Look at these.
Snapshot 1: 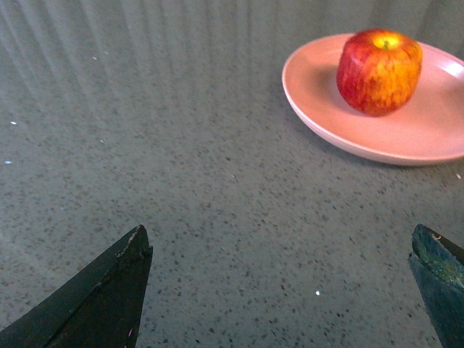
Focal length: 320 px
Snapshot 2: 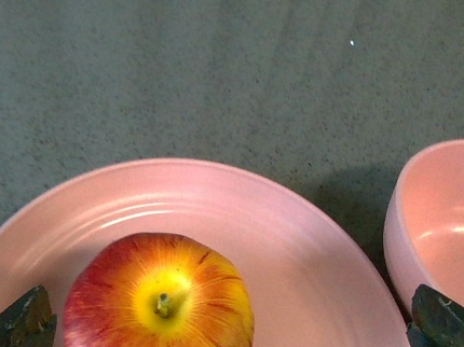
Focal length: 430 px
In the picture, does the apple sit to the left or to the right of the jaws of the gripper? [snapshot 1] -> Right.
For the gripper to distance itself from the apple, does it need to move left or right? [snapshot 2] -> Right.
